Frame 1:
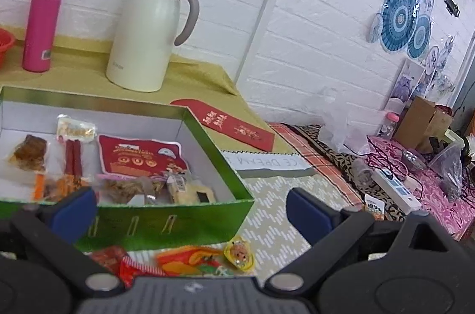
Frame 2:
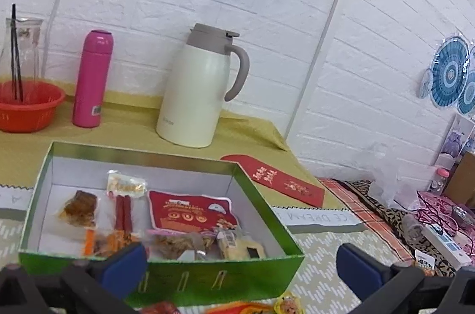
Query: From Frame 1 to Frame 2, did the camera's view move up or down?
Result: up
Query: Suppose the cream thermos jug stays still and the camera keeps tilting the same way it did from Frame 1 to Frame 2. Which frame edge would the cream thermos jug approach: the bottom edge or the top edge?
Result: the bottom edge
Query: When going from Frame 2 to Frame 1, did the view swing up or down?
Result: down
